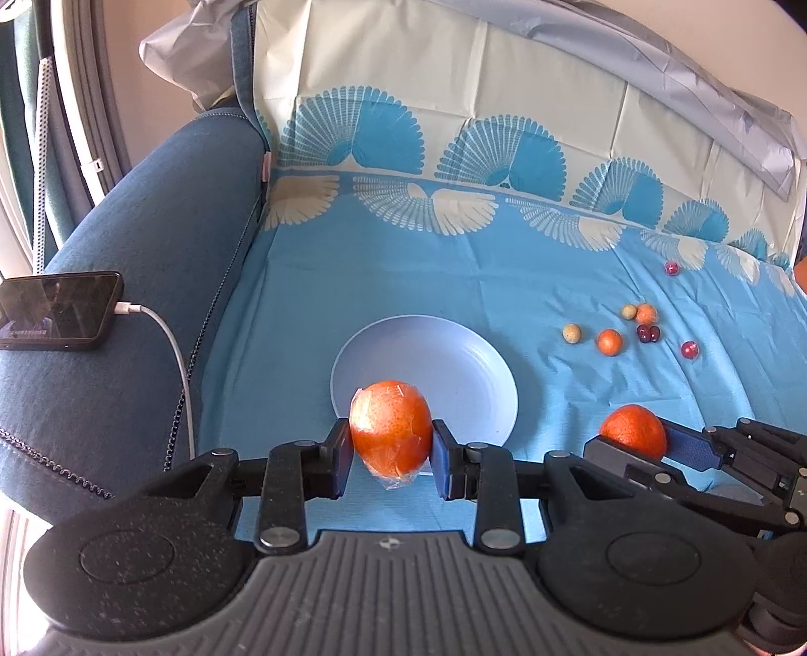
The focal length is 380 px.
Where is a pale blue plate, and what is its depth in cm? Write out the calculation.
Location: (466, 383)
Opposite edges: (337, 356), (517, 395)
Span in the image = √((517 − 337)² + (395 − 356)²) = 184 px
True span ≈ 19.6 cm
Depth = focal length × true span ÷ span in the image = 380 × 19.6 ÷ 184 = 40.5 cm
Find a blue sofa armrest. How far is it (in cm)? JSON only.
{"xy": [91, 424], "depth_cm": 19.6}
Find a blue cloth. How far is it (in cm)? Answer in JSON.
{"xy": [318, 278], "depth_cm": 49.6}
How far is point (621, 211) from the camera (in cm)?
70.2
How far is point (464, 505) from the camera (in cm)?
32.5
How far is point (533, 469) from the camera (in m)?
0.10
